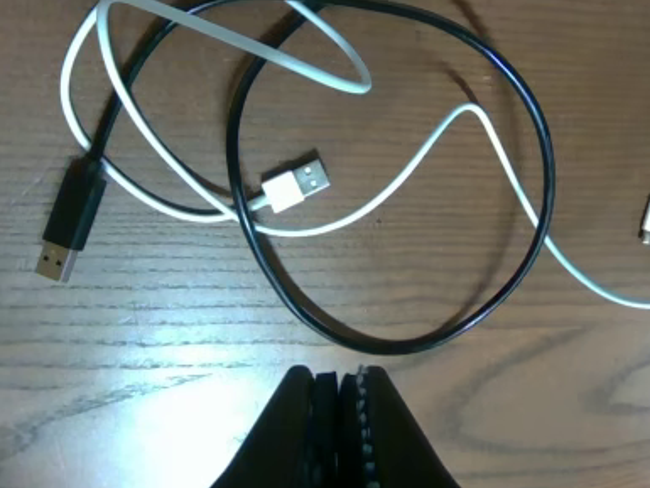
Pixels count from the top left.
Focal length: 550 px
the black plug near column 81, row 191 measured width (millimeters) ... 15
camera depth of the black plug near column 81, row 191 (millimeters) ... 196
